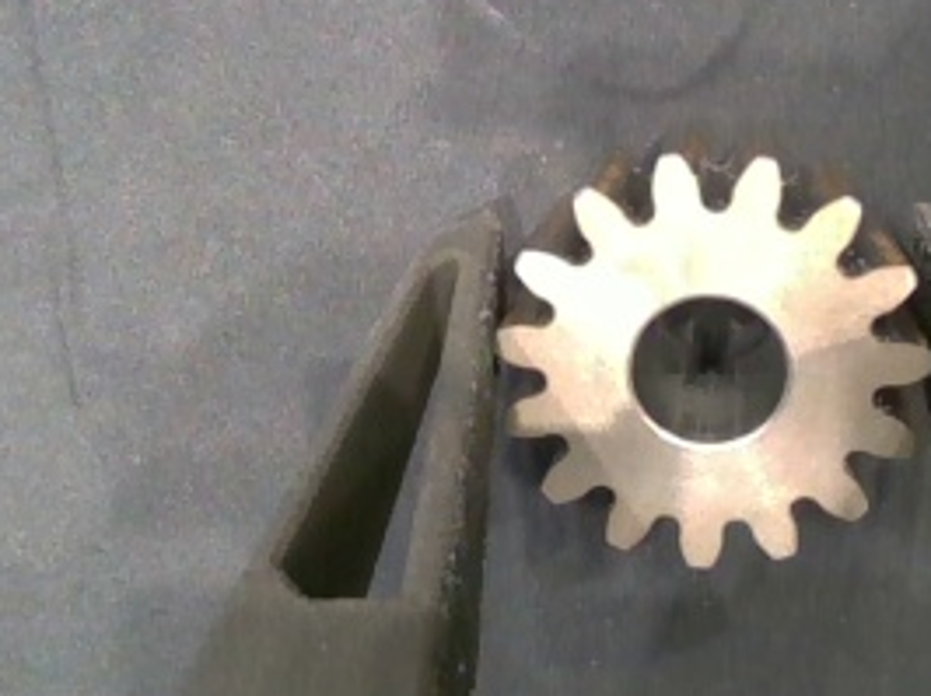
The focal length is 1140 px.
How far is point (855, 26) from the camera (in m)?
0.12
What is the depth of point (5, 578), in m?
0.16
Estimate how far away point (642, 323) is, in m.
0.11
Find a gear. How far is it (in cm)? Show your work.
Location: (708, 354)
Endpoints: (685, 159), (740, 518)
Span in the image = √((740 - 685)² + (518 - 159)²) = 363 px
Real span ≈ 3.7 cm
Distance from the camera = focal length × real span / span in the image = 1140 × 3.7 / 363 = 11.6 cm
